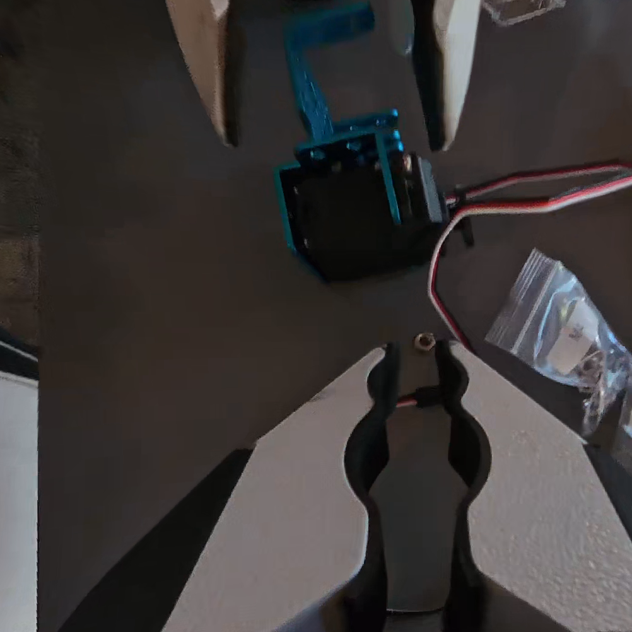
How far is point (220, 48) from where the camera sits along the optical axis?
0.131 m

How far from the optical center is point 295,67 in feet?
0.500

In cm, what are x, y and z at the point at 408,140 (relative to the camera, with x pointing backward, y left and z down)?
(-21.5, -4.0, -6.9)

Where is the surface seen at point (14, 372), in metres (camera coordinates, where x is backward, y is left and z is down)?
(-0.291, 0.145, 0.033)

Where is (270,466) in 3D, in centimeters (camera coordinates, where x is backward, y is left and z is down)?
(-9.2, 0.7, 2.8)

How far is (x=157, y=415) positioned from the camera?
173 mm

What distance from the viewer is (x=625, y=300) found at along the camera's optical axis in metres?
0.177

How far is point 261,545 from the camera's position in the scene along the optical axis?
2.96 inches

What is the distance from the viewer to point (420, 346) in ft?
0.571

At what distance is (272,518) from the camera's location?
8.0 cm

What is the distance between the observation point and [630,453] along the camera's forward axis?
0.150 meters

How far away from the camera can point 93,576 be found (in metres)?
0.152
